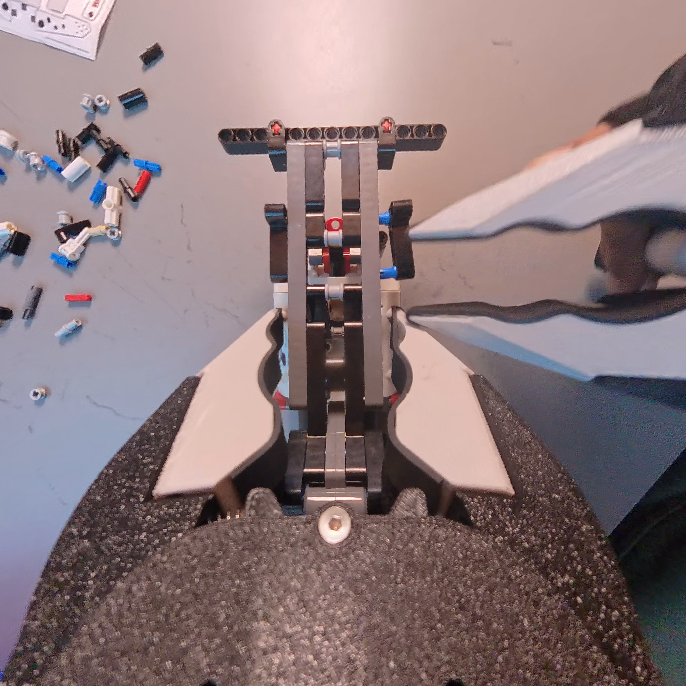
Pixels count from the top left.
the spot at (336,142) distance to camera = 5 inches.
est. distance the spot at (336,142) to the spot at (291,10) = 6 inches.
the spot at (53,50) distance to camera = 8 inches.
